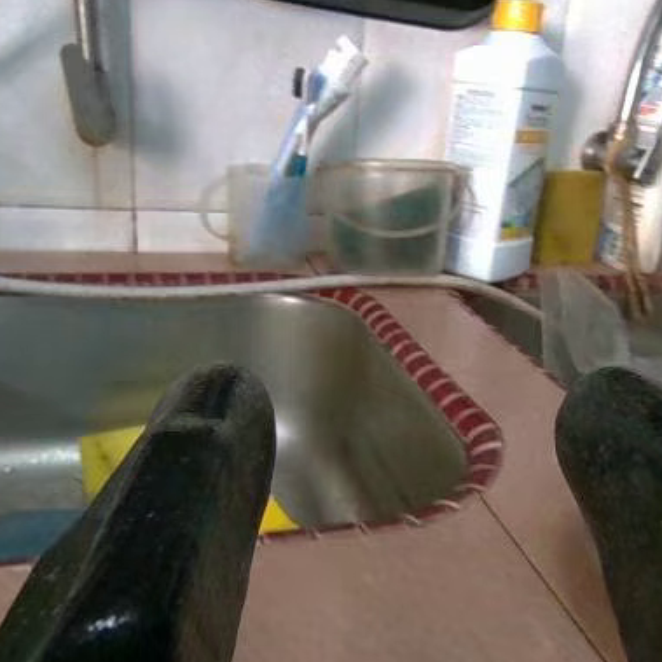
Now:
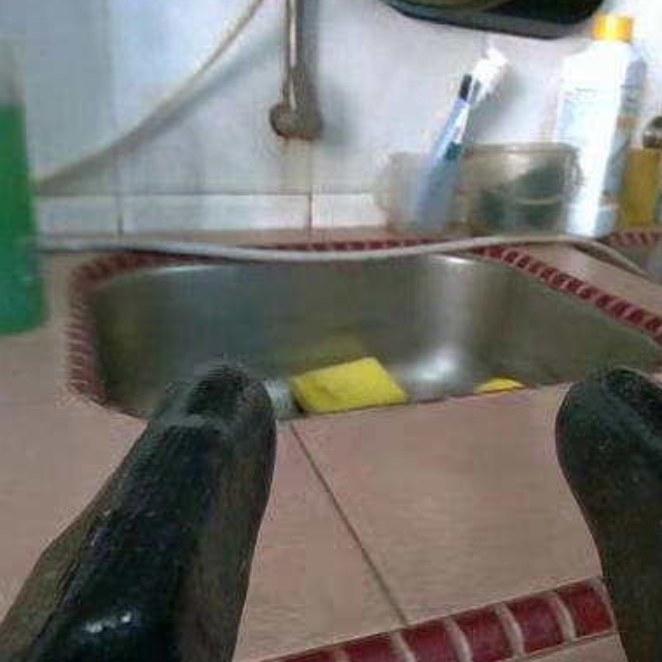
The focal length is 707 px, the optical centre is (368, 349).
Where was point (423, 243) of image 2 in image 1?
[259, 279]
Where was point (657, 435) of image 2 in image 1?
on the gripper
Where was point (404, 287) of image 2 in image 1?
[231, 332]
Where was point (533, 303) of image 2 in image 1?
[370, 366]
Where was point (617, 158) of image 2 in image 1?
[519, 181]
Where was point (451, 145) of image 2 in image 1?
[295, 157]
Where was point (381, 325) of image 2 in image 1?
hidden
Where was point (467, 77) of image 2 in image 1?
[299, 70]
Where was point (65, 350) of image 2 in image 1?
out of view
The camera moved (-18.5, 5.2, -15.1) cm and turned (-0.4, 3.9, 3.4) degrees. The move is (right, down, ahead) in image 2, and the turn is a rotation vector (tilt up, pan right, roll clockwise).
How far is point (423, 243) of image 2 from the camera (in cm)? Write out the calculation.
Match in image 1: (259, 279)
Lens distortion: small
Corrected for the turn = (259, 279) rotated by (0.4, -3.9, -3.4) degrees = (205, 281)
Shift in x = 205 - 423 = -218 px
Pixels from centre = 205 - 368 = -163 px
Depth = (focal length * move right - pixels from centre * move ahead) / shift = (707 * (-18.5) - (-163) * (-15.1)) / (-218) = (-13079.5 - 2461.3) / (-218) = -15540.8 / (-218) = 71.3 cm
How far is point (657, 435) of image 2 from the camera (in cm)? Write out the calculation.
Match in image 1: it moves with the camera, so can't triangulate
Estimated depth ~ 8.1 cm
